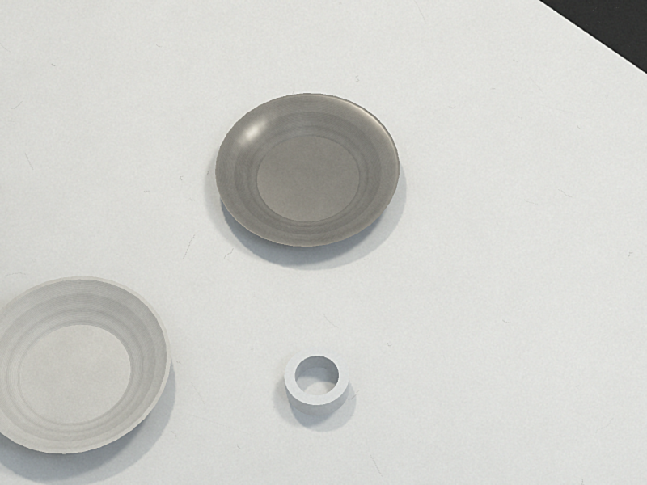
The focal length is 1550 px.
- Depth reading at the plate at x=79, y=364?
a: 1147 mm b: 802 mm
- a
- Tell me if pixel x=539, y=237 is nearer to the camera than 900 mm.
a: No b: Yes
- a
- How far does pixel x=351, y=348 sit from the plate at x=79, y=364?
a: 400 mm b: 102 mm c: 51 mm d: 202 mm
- d
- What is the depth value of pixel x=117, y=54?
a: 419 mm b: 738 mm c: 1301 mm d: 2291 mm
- c
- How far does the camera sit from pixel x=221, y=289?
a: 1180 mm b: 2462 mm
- a
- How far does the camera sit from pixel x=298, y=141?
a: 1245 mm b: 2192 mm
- a
